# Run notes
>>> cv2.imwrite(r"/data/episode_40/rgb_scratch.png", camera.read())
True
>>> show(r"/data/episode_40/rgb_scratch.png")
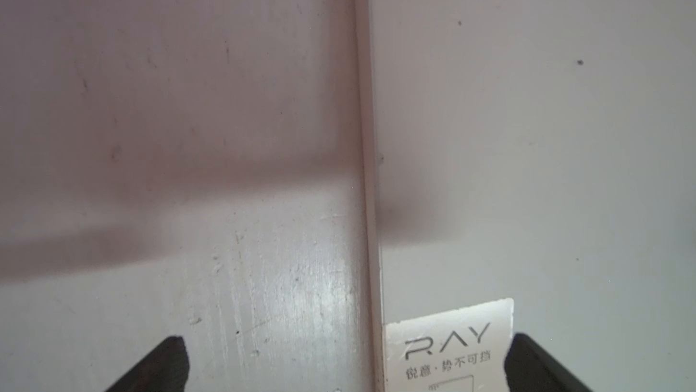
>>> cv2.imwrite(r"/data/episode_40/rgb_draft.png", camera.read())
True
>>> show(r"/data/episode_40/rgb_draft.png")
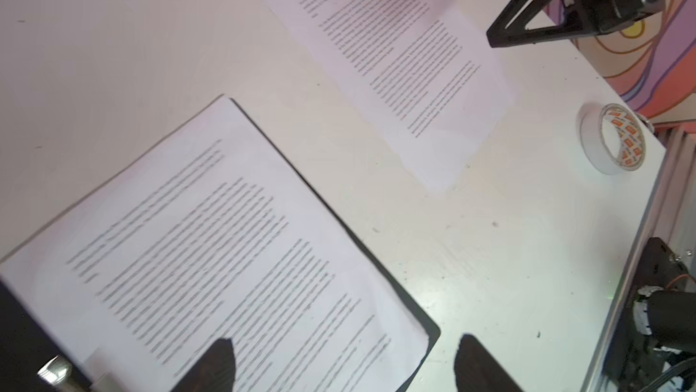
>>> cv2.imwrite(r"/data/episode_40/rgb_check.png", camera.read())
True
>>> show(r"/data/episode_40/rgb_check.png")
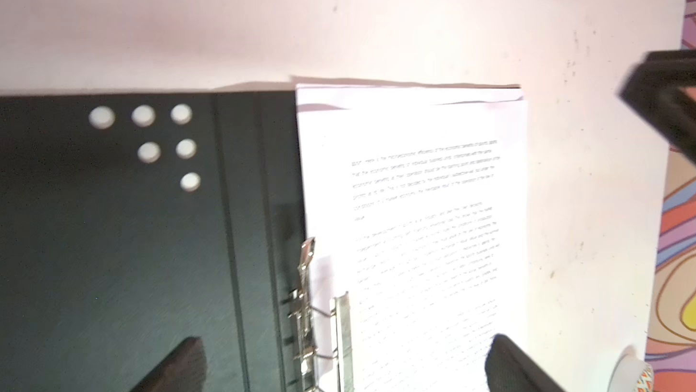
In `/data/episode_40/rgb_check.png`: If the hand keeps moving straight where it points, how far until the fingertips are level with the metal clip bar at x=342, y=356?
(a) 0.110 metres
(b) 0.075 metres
(b)
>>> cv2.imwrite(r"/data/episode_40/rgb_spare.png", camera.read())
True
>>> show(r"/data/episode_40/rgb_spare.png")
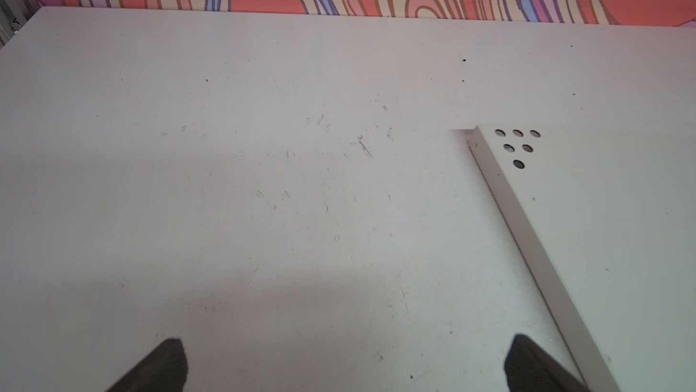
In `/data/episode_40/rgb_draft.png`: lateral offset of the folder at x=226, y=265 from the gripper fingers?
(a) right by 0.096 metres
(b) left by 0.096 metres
(b)
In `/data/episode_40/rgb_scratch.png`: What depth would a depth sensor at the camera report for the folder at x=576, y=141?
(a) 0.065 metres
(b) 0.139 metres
(b)
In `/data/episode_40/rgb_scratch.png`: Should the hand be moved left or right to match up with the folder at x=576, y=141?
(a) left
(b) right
(b)
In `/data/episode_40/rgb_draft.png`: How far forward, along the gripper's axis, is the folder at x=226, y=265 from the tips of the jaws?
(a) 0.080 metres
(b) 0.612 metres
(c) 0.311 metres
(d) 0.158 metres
(d)
